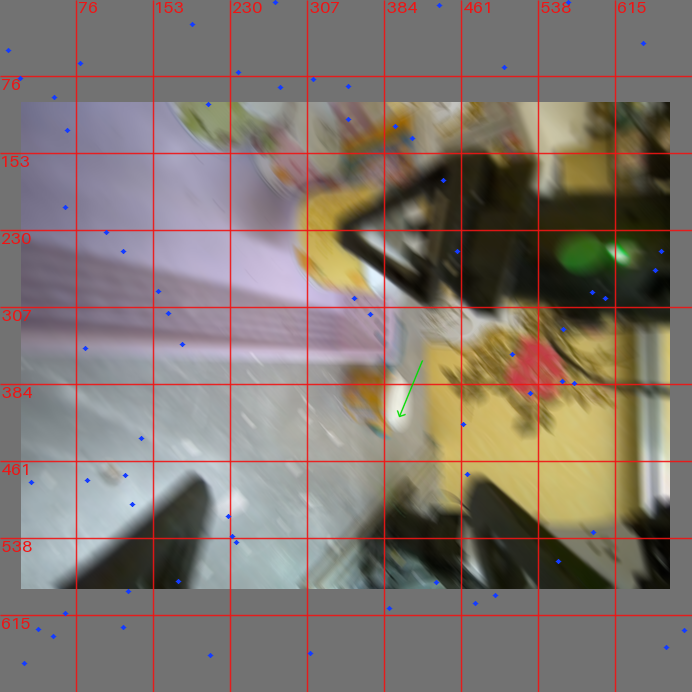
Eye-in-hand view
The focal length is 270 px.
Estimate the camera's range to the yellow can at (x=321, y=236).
19.3 cm.

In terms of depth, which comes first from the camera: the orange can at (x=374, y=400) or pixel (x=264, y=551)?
Pixel (x=264, y=551).

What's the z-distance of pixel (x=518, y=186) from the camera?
11.9 cm.

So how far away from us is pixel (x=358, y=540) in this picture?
41.4 cm.

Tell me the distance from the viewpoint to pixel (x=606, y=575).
26.8 cm.

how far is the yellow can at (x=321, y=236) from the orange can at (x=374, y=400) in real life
22.3 cm.

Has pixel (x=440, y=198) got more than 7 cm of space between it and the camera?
Yes.

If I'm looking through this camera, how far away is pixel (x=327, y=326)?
36.2 cm.

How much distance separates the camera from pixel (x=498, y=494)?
8.2 cm.

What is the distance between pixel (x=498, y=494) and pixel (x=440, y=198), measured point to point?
11.9 cm.

